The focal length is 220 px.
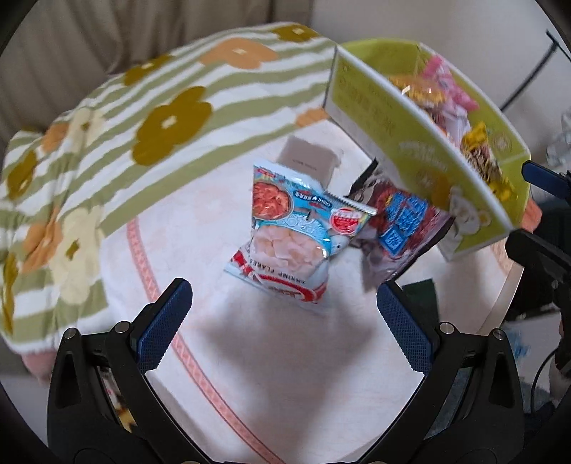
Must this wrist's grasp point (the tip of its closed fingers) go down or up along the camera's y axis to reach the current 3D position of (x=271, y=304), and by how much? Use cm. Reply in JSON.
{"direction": "down", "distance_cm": 5.6}

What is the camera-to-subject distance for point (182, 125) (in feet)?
1.67

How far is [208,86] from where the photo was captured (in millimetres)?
552

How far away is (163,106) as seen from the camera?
1.825 ft

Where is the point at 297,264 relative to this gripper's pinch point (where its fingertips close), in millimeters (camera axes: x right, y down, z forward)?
(10, 2, 43)

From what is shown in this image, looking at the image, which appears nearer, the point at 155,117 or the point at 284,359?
the point at 284,359

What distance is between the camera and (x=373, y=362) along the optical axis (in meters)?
0.20

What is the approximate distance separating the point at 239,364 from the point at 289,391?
61 mm

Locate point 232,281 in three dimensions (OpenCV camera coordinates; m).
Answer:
(-0.058, 0.068, 0.227)

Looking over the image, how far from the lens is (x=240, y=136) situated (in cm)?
47.5

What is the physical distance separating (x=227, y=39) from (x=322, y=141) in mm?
817

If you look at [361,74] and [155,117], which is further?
[155,117]

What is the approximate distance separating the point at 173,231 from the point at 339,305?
0.21 metres

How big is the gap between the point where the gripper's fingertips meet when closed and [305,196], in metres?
0.08

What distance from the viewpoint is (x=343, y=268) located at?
238 millimetres

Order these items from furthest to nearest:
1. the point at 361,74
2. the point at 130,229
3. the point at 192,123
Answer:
the point at 192,123
the point at 130,229
the point at 361,74

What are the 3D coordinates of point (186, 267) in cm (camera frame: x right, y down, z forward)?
(-11.2, 5.5, 22.8)

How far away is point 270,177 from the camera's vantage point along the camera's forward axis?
0.647ft

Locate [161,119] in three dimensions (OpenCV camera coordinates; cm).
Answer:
(-37.4, -30.1, 53.6)

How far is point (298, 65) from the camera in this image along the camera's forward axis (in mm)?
668

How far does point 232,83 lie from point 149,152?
31.2 centimetres

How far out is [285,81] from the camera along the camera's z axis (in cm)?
61.8

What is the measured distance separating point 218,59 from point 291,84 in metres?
0.29

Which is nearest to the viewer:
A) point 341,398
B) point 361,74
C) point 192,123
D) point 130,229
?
point 341,398

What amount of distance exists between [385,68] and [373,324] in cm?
40.4

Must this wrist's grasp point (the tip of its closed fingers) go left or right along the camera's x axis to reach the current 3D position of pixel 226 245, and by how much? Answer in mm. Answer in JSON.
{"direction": "left", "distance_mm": 66}

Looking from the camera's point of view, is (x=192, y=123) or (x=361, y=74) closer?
(x=361, y=74)
